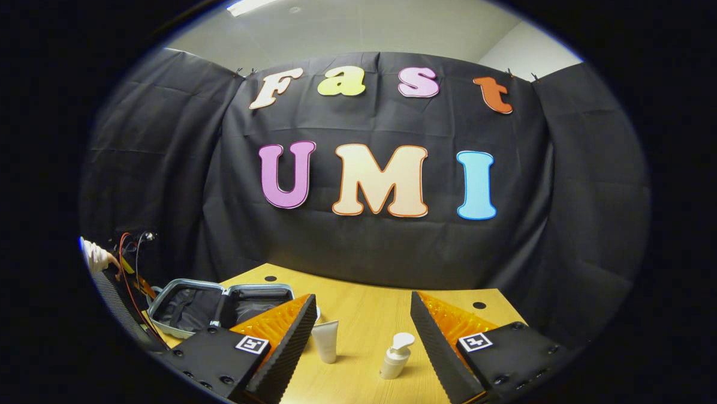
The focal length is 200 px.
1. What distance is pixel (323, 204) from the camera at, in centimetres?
About 77.2 centimetres from the camera.
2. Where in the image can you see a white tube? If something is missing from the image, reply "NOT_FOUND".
(327, 341)
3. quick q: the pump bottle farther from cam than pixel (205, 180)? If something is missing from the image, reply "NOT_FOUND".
Nope.
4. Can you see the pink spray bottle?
Nope.
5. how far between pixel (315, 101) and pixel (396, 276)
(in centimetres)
Straight line: 102.9 centimetres.
